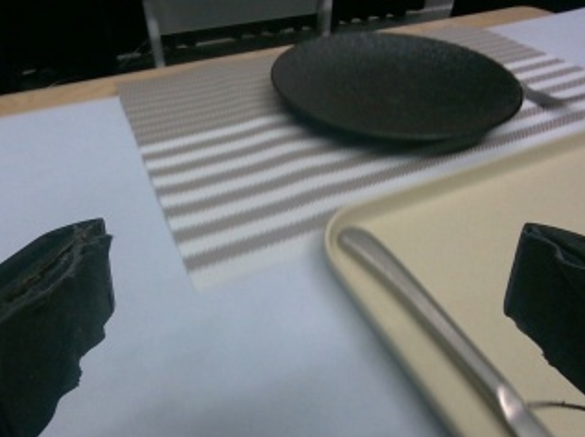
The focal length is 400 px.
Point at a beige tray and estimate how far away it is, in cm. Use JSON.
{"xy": [582, 187], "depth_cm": 26.4}
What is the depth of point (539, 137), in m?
0.315
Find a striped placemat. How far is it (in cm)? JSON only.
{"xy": [253, 176], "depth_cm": 27.8}
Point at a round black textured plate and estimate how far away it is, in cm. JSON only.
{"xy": [405, 87], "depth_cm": 36.1}
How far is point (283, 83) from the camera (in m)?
0.337
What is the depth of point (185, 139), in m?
0.315
